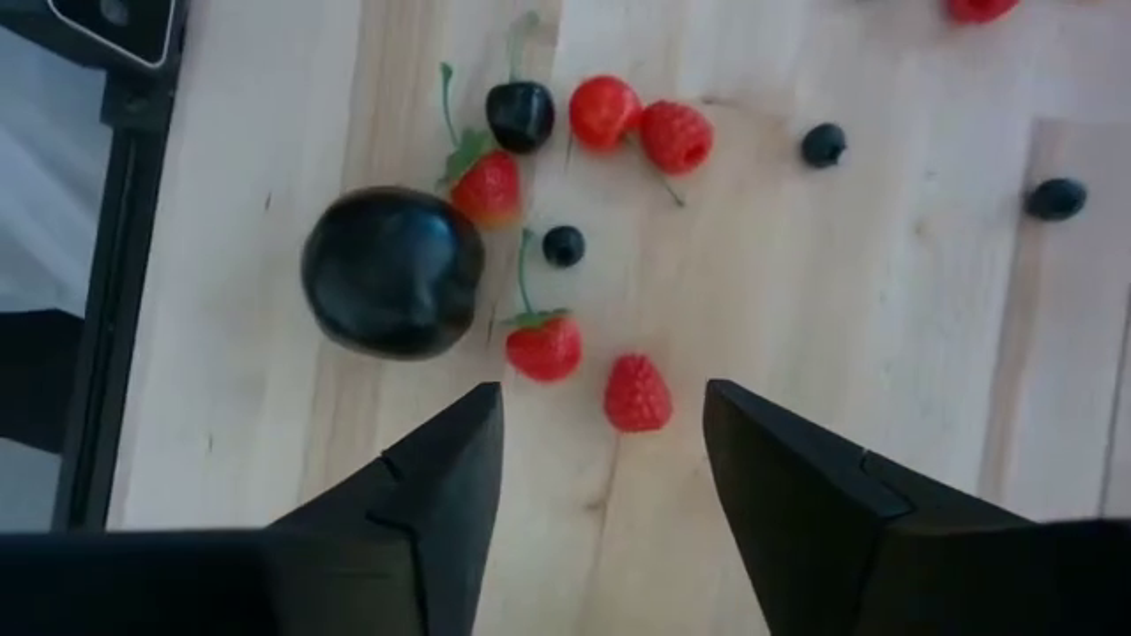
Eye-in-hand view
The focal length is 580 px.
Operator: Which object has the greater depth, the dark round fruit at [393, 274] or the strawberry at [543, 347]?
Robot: the strawberry
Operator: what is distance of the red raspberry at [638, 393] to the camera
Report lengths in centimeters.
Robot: 19.8 cm
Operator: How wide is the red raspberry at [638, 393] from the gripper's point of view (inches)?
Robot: 0.9 in
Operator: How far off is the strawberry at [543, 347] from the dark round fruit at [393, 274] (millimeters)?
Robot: 57 mm
